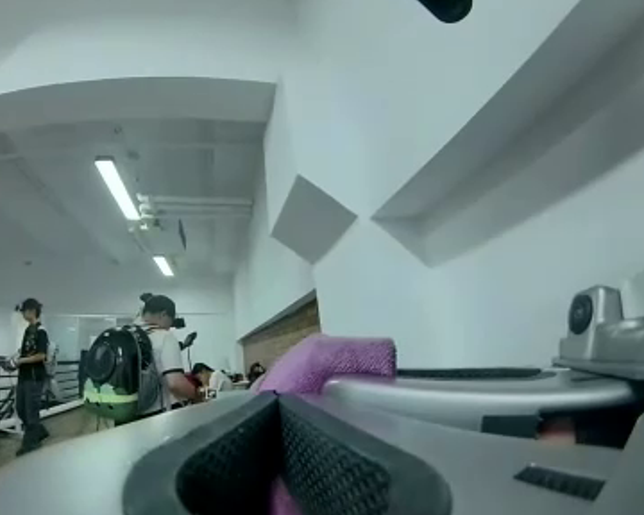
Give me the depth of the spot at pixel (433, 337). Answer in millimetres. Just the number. 696
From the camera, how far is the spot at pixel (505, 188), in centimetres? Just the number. 53.6
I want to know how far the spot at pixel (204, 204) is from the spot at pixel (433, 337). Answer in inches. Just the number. 110.1
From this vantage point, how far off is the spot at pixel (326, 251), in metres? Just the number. 0.961
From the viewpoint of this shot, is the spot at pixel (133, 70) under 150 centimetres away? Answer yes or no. yes
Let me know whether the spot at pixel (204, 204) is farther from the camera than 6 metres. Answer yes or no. no
